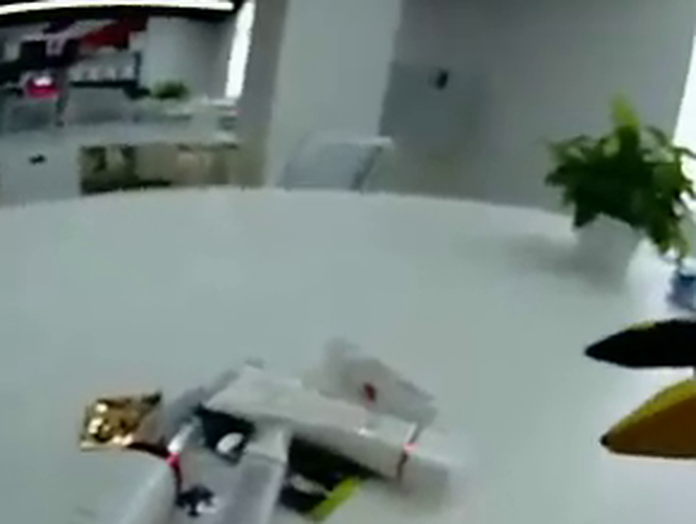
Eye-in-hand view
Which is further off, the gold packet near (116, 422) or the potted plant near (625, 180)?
the potted plant
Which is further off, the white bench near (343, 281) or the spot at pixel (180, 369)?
the white bench near (343, 281)
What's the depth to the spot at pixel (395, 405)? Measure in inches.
15.1 in
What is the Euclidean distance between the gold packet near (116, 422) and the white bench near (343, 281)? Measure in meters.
0.396 m
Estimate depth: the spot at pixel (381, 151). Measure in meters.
1.587 m
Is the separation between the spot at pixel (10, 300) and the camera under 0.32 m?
no
